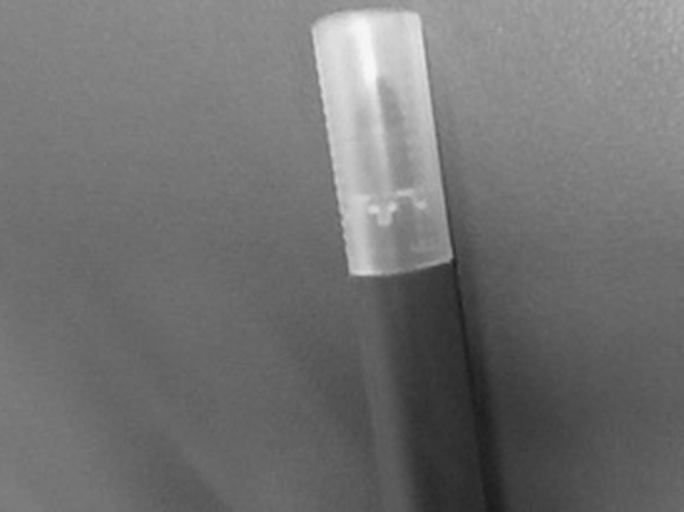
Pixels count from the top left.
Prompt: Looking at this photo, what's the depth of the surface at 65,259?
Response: 0.160 m

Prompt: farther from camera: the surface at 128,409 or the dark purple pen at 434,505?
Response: the surface at 128,409

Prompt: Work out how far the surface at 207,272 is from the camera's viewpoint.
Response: 0.154 m

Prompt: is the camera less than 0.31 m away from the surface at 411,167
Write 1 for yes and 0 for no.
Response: 1

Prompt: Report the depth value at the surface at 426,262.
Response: 0.136 m

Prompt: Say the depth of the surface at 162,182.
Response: 0.154 m

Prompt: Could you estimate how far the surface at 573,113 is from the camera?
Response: 0.136 m

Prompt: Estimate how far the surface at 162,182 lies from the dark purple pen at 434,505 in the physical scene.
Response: 0.064 m

